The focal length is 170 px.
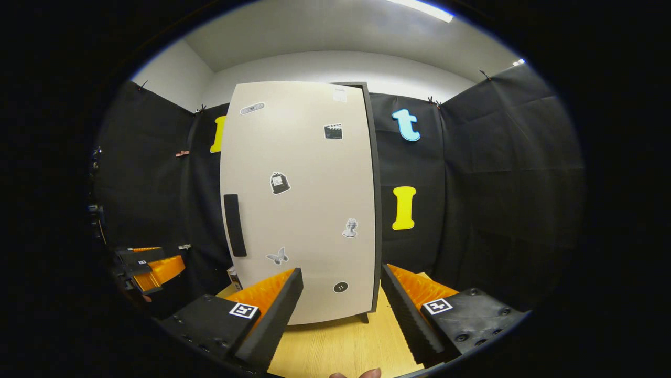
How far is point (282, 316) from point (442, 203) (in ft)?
3.569

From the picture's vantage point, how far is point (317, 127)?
12.19 inches

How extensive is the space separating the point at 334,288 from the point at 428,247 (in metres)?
0.850

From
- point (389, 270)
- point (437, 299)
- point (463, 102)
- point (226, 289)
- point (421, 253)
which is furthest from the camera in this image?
point (421, 253)

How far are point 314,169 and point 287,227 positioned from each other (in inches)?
5.13

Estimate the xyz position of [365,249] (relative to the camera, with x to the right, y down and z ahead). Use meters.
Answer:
(0.062, 0.138, 0.344)

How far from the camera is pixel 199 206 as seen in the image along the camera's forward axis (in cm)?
75.4

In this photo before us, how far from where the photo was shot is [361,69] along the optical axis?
1.034 meters

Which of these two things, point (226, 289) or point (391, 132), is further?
point (391, 132)

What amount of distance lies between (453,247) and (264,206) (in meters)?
1.036

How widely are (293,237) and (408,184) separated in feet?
2.573

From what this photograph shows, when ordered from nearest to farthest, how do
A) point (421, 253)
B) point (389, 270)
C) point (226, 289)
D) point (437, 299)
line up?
point (437, 299), point (389, 270), point (226, 289), point (421, 253)

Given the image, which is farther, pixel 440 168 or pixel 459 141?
pixel 440 168

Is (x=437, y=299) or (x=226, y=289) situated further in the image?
(x=226, y=289)

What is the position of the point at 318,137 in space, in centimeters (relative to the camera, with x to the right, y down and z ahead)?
(-3.6, -12.3, 31.1)

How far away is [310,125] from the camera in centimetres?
30.5

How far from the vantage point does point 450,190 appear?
863 millimetres

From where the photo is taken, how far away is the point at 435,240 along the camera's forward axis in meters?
0.912

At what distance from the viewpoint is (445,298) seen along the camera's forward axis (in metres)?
0.063

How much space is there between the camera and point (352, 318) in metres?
0.442

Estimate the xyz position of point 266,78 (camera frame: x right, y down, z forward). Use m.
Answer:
(-0.536, -0.984, 0.910)

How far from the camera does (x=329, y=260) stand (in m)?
0.317

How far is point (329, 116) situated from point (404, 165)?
2.284ft
